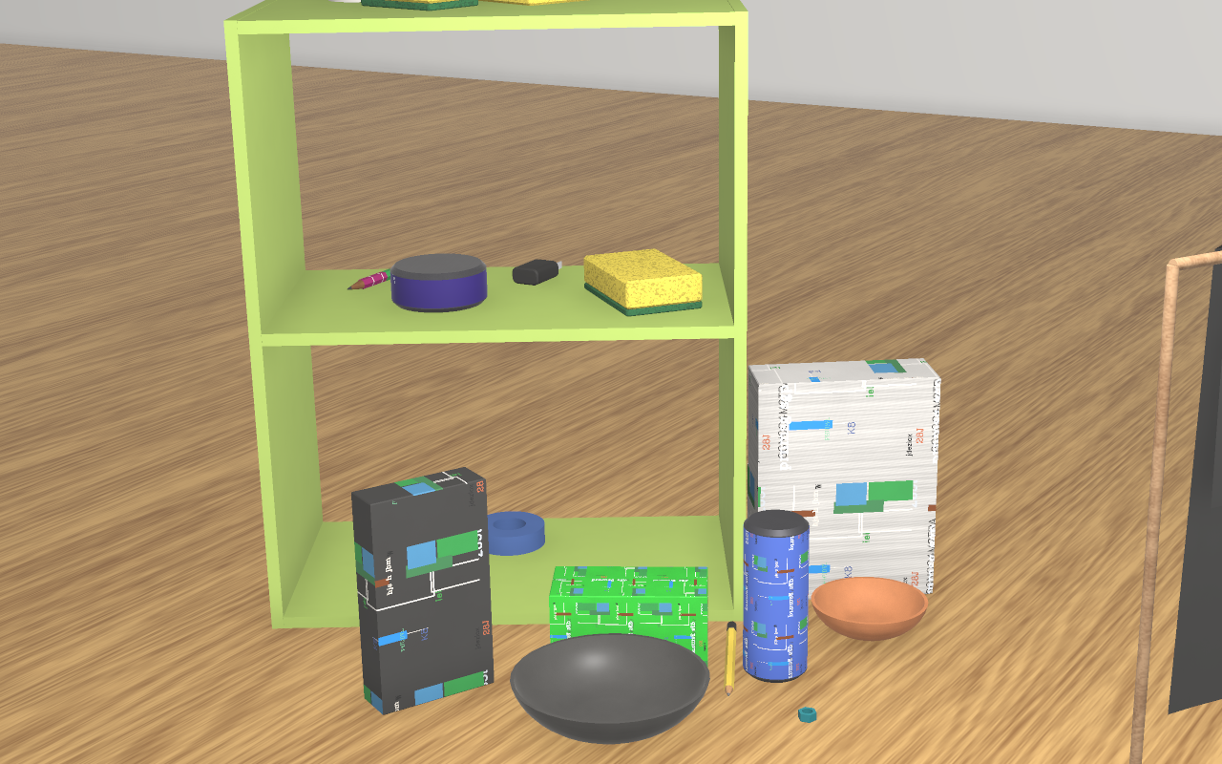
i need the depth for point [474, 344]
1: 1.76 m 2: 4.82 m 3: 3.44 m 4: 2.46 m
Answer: 4
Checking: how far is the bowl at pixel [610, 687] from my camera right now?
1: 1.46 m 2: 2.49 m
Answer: 1
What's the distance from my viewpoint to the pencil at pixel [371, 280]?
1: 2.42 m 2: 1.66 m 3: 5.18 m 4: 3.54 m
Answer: 2
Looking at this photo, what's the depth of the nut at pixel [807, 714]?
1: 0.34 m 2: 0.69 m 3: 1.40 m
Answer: 3
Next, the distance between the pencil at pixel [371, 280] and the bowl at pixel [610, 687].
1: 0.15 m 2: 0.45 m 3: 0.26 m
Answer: 2
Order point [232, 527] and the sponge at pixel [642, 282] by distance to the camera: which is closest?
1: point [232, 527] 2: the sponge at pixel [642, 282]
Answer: 2
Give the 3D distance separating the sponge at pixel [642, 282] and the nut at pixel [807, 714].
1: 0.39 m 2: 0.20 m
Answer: 1
